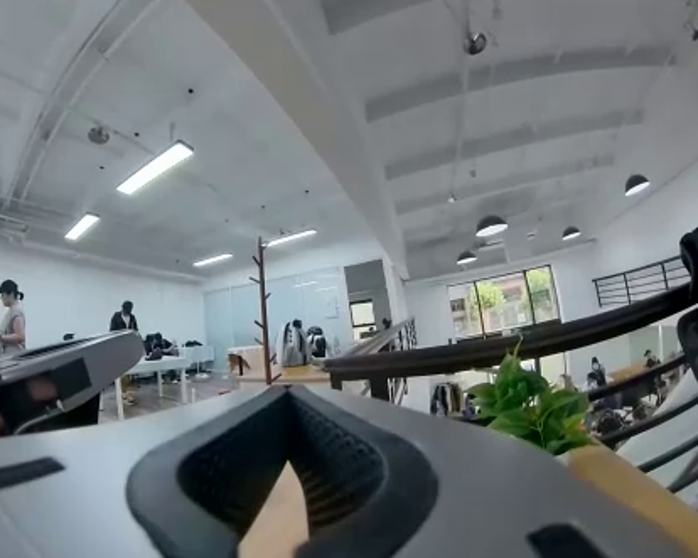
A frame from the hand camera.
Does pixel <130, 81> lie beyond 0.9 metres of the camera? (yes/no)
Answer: yes
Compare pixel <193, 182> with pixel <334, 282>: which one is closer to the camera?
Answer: pixel <193, 182>
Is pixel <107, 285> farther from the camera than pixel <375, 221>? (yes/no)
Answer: yes
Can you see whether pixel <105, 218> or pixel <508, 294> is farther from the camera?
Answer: pixel <508, 294>
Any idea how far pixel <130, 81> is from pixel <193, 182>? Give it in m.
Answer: approx. 2.13 metres
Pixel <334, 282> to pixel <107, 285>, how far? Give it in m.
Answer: approx. 5.23 metres
